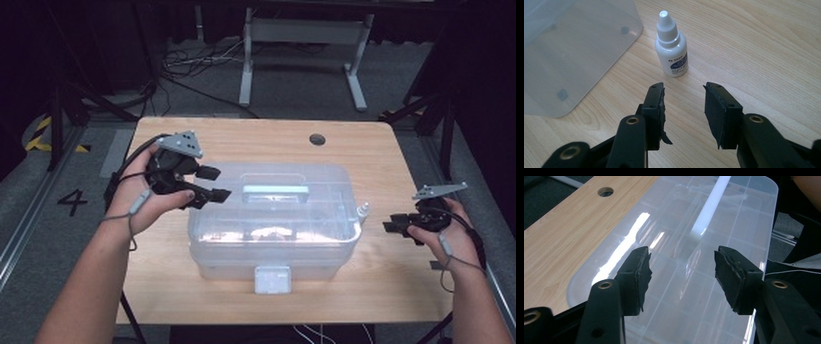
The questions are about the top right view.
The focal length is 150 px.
A grasp on the small white dropper bottle at pixel (671,45) requires a jaw opening of about 29 millimetres.
The estimated depth of the box at pixel (569,52) from the camera is 140 millimetres.
From the lens, the small white dropper bottle at pixel (671,45) is about 132 millimetres away.
